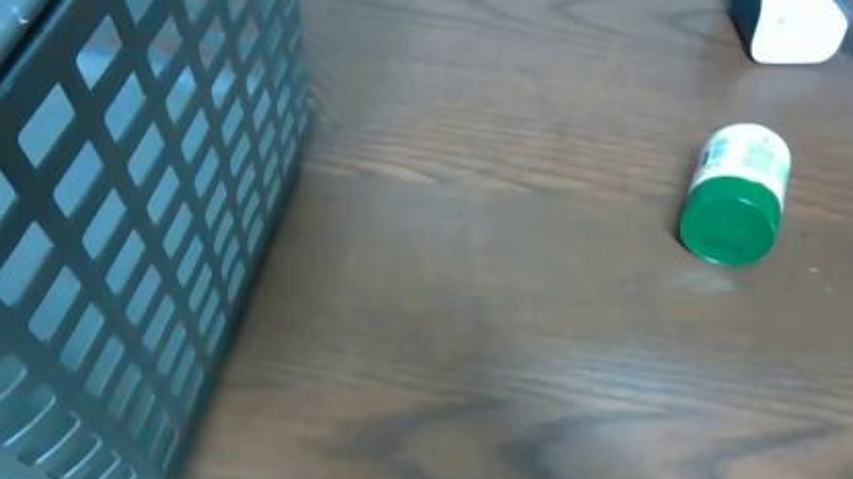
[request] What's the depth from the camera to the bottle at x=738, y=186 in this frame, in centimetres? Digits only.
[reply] 45.0
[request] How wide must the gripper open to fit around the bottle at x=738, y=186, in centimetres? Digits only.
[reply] 6.0
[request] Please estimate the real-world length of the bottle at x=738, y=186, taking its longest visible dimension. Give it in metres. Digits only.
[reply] 0.102
